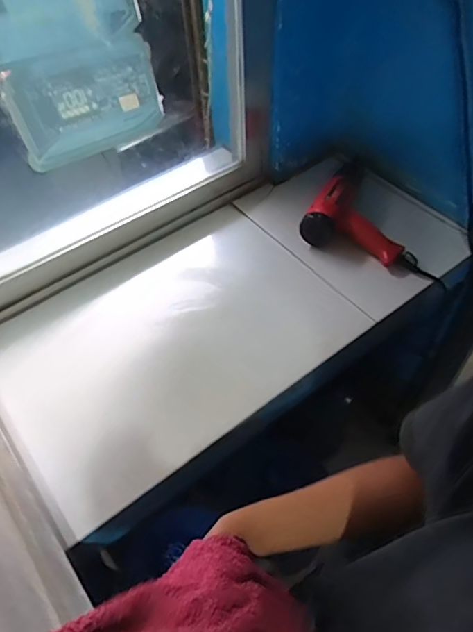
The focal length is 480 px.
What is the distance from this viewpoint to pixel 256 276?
899 millimetres

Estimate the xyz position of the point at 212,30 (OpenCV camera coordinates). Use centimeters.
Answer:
(-4.6, -55.3, 93.8)

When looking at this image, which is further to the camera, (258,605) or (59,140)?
(59,140)

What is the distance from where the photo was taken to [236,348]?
89.1 cm

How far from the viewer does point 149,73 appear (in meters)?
0.750

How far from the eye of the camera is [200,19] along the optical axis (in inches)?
38.39

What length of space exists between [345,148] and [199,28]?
0.392 metres

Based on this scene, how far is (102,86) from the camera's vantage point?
73.4 centimetres

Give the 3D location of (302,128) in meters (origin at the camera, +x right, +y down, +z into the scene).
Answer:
(0.140, -0.401, 1.035)

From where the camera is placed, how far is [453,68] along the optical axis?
0.689m

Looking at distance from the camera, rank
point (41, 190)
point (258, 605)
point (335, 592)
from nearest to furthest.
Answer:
point (258, 605)
point (335, 592)
point (41, 190)

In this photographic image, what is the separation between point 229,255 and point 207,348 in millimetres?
182

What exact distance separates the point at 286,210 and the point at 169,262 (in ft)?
0.878

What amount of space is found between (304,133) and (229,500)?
821 mm

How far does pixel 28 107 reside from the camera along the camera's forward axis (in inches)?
26.96

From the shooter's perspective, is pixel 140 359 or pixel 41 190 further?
pixel 41 190

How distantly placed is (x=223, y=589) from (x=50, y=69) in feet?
2.223

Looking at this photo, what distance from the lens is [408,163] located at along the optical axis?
93.2 centimetres

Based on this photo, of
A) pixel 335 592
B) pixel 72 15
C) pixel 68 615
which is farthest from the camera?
pixel 72 15

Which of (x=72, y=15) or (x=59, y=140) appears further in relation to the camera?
(x=59, y=140)

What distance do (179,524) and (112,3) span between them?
972 mm

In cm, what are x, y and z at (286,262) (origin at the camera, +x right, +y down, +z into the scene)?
(9.4, -10.2, 92.1)

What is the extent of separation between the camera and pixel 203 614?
0.397 meters
